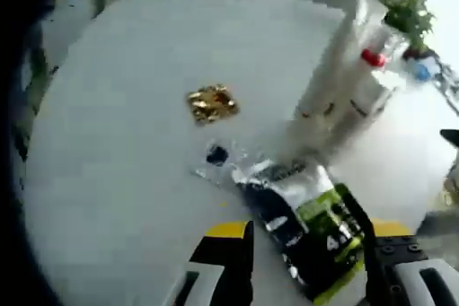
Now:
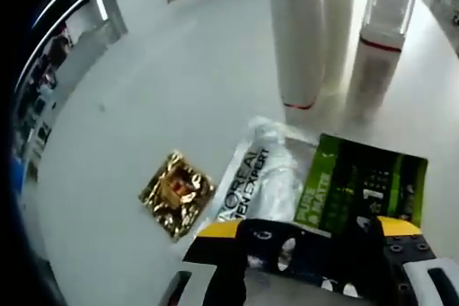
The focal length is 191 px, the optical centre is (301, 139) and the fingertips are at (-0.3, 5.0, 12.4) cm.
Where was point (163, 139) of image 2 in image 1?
[223, 75]
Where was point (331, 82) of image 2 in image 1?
[331, 118]
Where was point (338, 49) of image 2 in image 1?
[341, 101]
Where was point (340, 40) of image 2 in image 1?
[345, 98]
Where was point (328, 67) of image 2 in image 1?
[333, 108]
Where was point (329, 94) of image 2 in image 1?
[324, 123]
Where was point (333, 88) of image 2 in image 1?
[331, 123]
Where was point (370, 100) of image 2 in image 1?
[339, 137]
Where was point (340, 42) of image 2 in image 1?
[344, 98]
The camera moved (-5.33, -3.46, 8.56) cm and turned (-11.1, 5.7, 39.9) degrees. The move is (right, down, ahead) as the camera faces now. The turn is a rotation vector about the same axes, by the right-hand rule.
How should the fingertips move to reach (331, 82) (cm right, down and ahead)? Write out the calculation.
In image 1: (331, 118)
Lens distortion: small
Corrected for the turn = (331, 118) rotated by (11.1, -5.7, -39.9) degrees = (280, 74)
Parallax in x = 280 - 331 = -51 px
Pixels from centre = 280 - 301 = -21 px
Depth = (focal length * move right - pixels from centre * move ahead) / parallax = (191 * (-5.33) - (-21) * 8.56) / (-51) = (-1018.03 - (-179.76)) / (-51) = -838.27 / (-51) = 16.4 cm
Right of the camera ~ 2.6 cm
Down from the camera ~ -5.2 cm
From the fingertips = (right, down, depth) - fingertips = (2.6, -5.2, 16.4) - (-0.3, 5.0, 12.4) = (2.9, -10.2, 4.0) cm
Between the fingers? no
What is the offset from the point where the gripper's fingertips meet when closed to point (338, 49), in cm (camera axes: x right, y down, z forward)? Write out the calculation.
In image 1: (341, 101)
Lens distortion: too large to triangulate
Depth ~ 13.8 cm
Right of the camera ~ 2.9 cm
Down from the camera ~ -7.2 cm
From the fingertips = (right, down, depth) - fingertips = (2.9, -7.2, 13.8) - (-0.3, 5.0, 12.4) = (3.2, -12.2, 1.4) cm
Between the fingers? no
